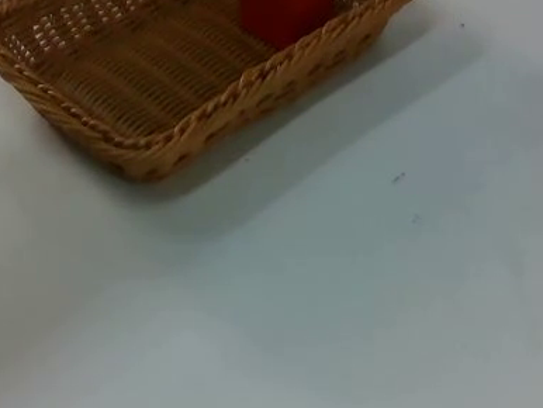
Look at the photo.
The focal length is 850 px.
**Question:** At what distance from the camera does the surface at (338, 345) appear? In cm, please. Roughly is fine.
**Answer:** Close to 47 cm.

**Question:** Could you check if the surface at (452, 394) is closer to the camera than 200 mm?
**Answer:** No

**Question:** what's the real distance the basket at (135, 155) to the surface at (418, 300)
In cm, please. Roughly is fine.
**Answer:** Just about 18 cm.

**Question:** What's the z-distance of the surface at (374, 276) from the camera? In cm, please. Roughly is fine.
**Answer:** Estimated at 50 cm.

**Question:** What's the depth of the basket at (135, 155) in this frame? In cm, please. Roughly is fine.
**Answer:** The basket at (135, 155) sits about 50 cm away.

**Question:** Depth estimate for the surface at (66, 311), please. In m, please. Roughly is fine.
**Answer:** The surface at (66, 311) sits about 0.48 m away.

